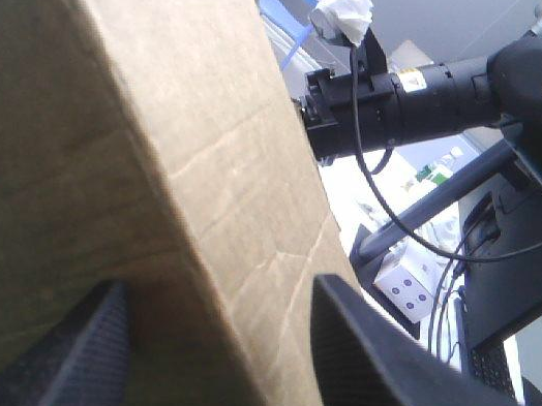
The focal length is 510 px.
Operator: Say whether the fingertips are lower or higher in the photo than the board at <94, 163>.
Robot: The fingertips are lower in the photo.
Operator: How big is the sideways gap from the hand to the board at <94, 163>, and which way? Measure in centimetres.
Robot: Around 2.7 centimetres left.
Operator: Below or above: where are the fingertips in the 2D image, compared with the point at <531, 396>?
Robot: In the 2D image, the fingertips are above the point at <531, 396>.
